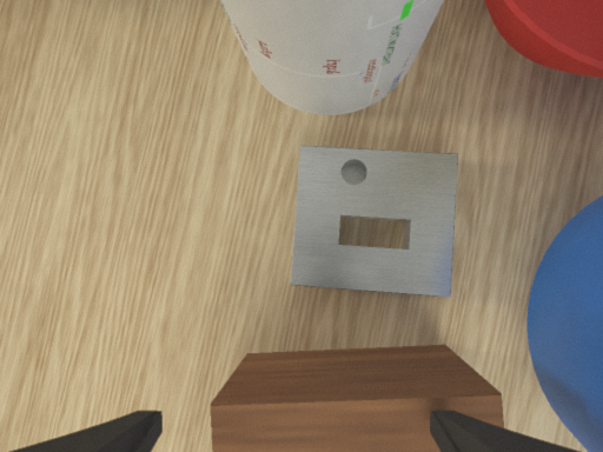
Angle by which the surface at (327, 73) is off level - 90°
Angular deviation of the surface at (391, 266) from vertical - 90°
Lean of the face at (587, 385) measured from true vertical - 6°
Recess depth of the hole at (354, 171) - 11 millimeters
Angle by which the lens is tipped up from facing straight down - 5°
